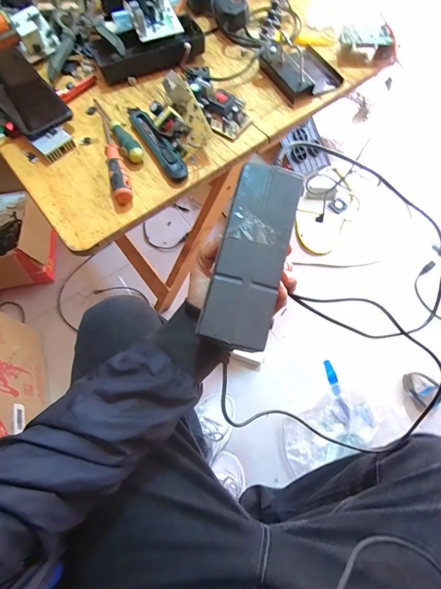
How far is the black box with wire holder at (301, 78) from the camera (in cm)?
51.7
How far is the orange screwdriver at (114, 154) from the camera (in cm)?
45.1
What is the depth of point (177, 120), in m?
0.43
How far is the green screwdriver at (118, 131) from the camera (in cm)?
47.5
